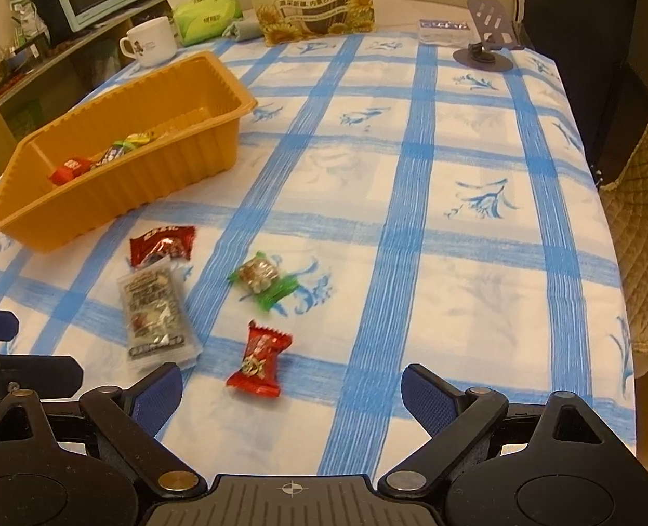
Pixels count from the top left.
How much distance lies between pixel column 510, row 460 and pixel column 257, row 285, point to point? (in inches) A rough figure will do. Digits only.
8

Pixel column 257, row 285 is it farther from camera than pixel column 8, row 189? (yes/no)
No

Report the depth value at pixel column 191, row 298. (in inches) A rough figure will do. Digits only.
10

